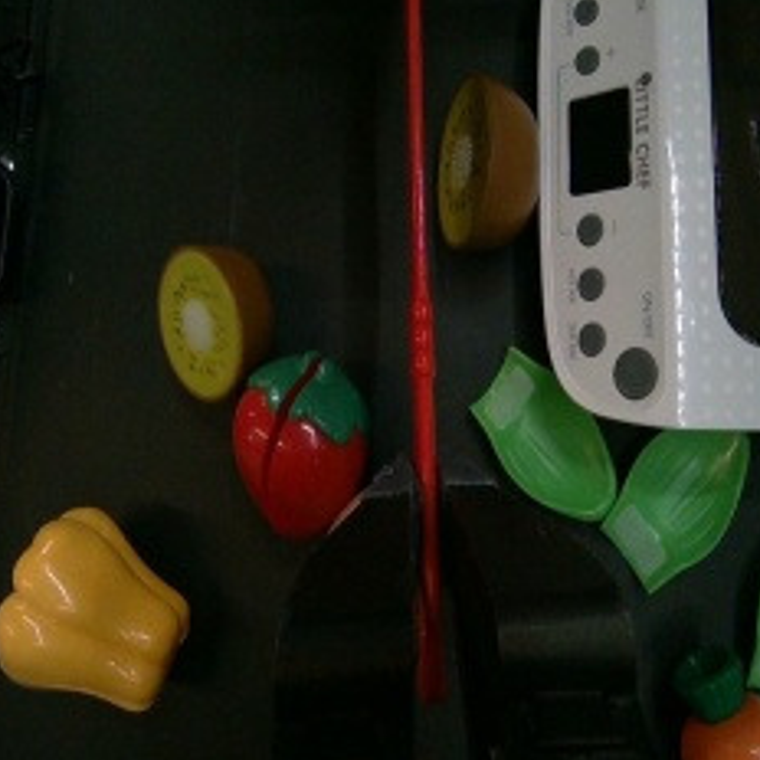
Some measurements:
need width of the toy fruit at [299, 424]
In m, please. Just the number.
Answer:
0.045
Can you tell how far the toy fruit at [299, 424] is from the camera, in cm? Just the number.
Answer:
17.3
